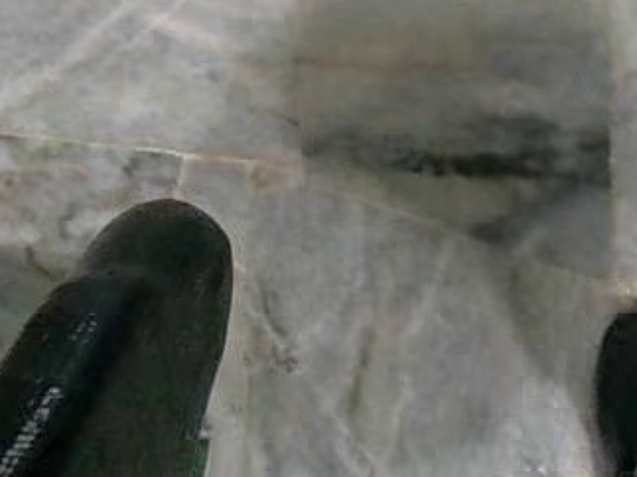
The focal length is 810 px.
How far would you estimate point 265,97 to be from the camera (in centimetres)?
73.6

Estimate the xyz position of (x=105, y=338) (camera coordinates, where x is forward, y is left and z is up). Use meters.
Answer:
(0.075, 0.018, -0.009)

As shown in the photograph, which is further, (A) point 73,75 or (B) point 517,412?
(A) point 73,75

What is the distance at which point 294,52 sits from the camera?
731mm

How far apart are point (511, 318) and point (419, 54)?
245mm

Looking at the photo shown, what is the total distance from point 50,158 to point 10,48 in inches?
4.66

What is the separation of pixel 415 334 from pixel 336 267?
90 mm

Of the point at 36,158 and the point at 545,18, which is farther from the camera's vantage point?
the point at 36,158

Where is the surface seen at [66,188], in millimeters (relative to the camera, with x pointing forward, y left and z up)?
(785, 232, 48)

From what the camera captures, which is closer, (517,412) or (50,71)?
(517,412)

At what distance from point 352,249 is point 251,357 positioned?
130 millimetres

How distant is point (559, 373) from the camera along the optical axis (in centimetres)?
65.4

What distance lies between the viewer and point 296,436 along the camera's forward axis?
71.3 cm

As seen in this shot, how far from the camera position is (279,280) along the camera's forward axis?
72.4cm

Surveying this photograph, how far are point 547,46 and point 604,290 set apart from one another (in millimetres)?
217

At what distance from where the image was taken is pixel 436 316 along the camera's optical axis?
2.246 ft

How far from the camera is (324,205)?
0.716 m

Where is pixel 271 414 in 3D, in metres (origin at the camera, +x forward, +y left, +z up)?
(0.720, 0.039, -0.152)

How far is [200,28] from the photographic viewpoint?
75.7 cm

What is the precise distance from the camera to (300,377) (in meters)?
0.715

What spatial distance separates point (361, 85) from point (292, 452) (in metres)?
0.325
